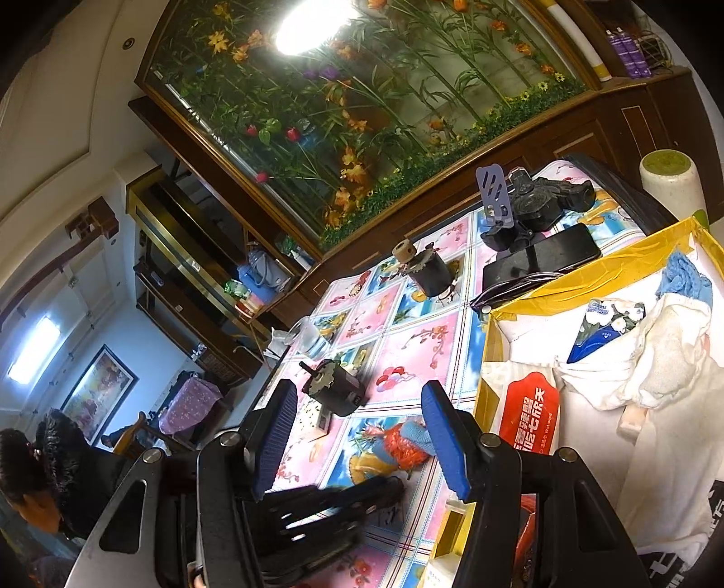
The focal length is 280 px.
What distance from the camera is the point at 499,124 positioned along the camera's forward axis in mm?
875

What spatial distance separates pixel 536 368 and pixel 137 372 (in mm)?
5348

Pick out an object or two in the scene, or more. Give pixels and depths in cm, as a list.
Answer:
- box (568, 280): 18.6 cm
- toy (407, 441): 24.0 cm

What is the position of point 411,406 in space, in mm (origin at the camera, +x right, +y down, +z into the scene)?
(60, 104, 294)

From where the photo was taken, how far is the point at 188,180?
112.24 inches

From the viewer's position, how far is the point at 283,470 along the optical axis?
36.7 centimetres

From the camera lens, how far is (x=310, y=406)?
400 mm

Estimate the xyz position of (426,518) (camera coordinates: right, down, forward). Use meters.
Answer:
(0.057, 0.169, 0.177)

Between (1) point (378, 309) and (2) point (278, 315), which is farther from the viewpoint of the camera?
(2) point (278, 315)

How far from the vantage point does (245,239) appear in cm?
214.6

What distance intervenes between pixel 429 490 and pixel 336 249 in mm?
1501

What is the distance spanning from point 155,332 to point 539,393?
213.81 inches

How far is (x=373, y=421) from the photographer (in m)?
0.319

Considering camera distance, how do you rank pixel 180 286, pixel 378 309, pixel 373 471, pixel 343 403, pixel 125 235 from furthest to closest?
1. pixel 180 286
2. pixel 125 235
3. pixel 378 309
4. pixel 343 403
5. pixel 373 471

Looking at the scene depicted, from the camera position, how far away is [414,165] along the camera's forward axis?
120.2cm

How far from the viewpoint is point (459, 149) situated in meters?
1.030

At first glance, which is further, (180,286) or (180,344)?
(180,344)

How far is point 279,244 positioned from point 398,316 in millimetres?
1548
